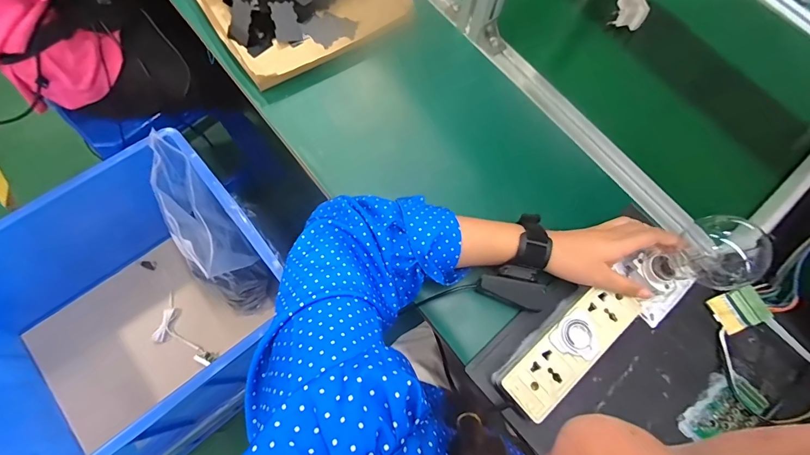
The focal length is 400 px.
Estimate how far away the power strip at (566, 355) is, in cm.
41.2
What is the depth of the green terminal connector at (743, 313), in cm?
44.0
